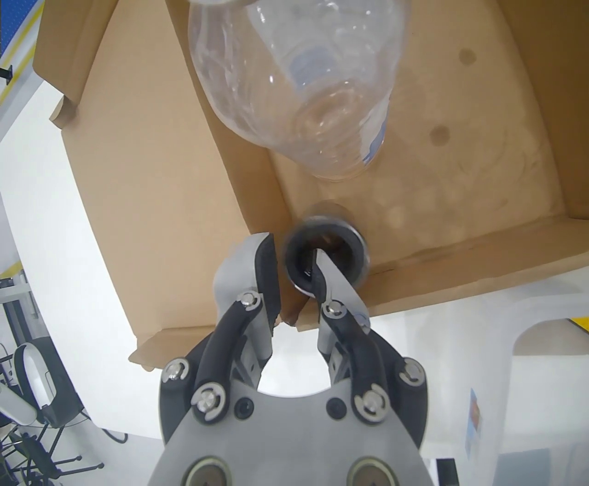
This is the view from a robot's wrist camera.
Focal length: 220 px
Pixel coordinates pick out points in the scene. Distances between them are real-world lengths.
Going straight from point (504, 39) to point (208, 470) covers 27.8 centimeters.
From the viewpoint of this photo, point (87, 404) is 41.1 centimeters away.
Point (504, 39) appears at a camera distance of 13.2 centimeters.
A straight line from point (132, 163) to point (76, 301) would be 30.0 centimeters long.
The z-distance from the camera to point (514, 392) is 17.6 centimeters.
The actual distance between point (87, 404) and point (429, 220) is close to 66.8 centimeters.
